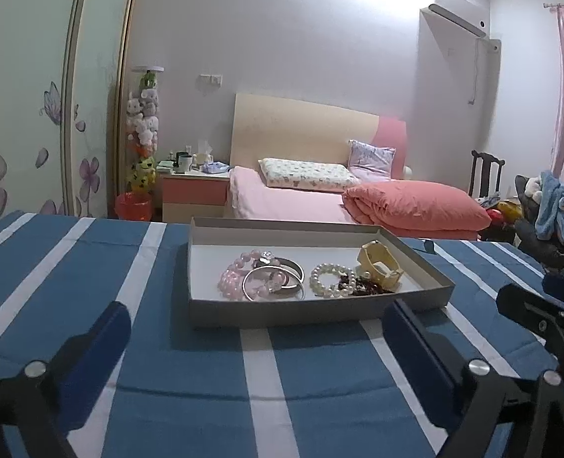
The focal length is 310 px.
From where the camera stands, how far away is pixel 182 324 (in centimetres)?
27.4

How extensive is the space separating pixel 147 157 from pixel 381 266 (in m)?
1.940

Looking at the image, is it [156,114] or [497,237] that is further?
[497,237]

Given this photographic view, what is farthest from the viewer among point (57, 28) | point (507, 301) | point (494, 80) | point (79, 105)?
point (494, 80)

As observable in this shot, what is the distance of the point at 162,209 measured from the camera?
6.459ft

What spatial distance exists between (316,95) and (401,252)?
6.796ft

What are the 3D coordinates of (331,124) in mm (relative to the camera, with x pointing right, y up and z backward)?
(395, 808, -2273)

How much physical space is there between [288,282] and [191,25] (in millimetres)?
2246

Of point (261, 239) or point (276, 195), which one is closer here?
point (261, 239)

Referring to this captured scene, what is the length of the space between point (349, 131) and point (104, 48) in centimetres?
189.2

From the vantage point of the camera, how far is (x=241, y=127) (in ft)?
7.035

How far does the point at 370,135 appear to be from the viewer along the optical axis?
2.359 metres

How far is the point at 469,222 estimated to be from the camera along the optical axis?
4.437ft

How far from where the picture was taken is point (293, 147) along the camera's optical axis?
2267mm

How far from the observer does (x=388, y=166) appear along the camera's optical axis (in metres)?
2.360

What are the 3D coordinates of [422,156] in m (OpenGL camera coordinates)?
(1.334, 0.674, -2.624)

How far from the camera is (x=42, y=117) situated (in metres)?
0.943

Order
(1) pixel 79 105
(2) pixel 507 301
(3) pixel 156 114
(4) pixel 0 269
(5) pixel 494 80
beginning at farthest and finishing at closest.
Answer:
1. (5) pixel 494 80
2. (3) pixel 156 114
3. (1) pixel 79 105
4. (4) pixel 0 269
5. (2) pixel 507 301

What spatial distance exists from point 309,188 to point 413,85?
1498 millimetres

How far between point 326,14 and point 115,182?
2126mm

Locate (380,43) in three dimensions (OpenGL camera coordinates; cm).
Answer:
(87.5, 156.2, -216.7)

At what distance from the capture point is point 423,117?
249.1cm

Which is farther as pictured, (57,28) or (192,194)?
(192,194)
